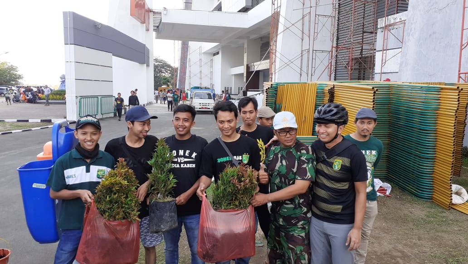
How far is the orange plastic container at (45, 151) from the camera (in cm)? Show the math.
Edge pixels: (48, 141), (48, 159)
Physical span ≈ 20.0 cm
Apparent span = 159 − 141 = 18 px
Focal length ≈ 310 px
Depth = focal length × physical span / apparent span = 310 × 20.0 / 18 = 344.4 cm
